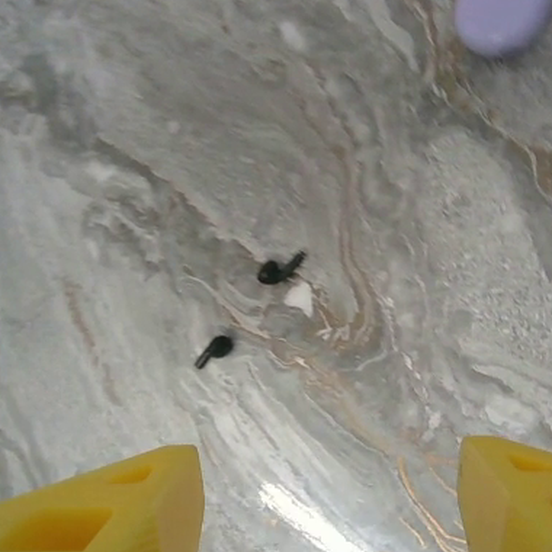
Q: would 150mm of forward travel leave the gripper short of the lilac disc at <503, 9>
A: yes
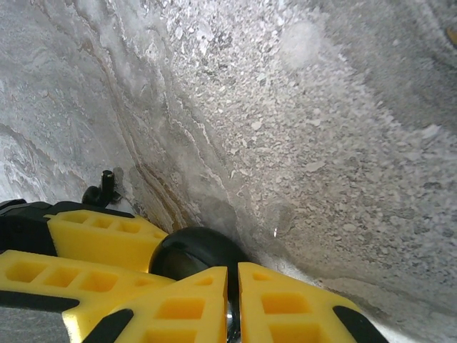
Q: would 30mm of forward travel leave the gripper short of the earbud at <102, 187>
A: yes
